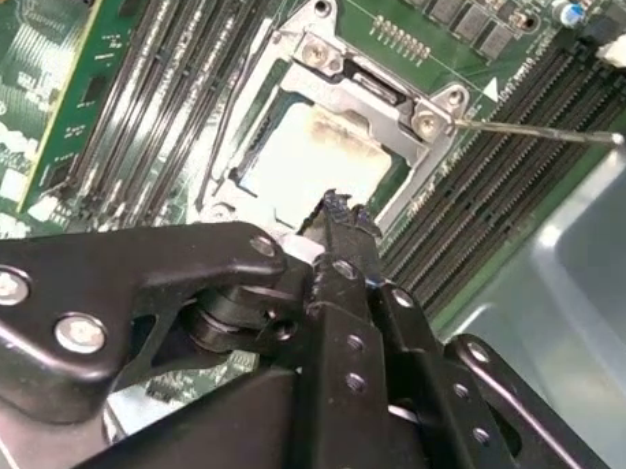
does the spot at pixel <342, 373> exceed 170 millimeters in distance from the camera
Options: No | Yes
No
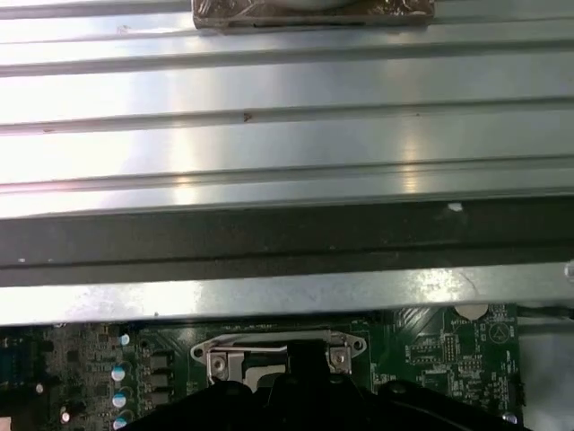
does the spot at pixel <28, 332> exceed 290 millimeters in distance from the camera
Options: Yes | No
No
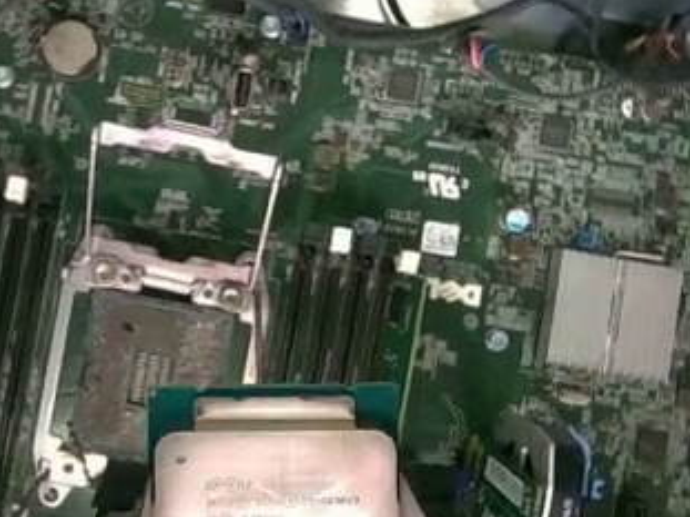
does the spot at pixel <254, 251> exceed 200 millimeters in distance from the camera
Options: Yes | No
Yes
